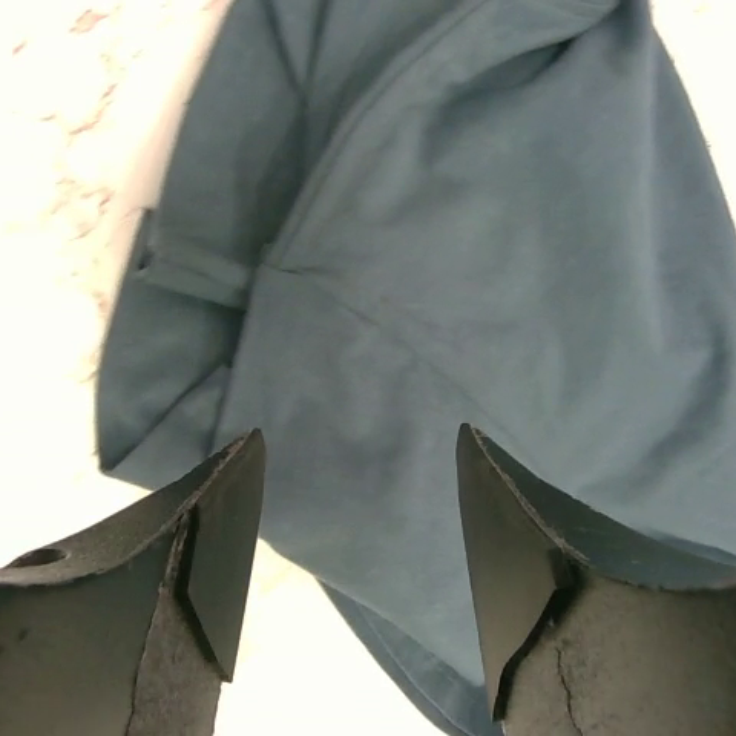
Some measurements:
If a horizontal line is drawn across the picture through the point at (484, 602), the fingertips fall above it.
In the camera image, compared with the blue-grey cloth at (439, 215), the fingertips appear lower.
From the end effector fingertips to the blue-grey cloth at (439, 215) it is 10.2 cm.
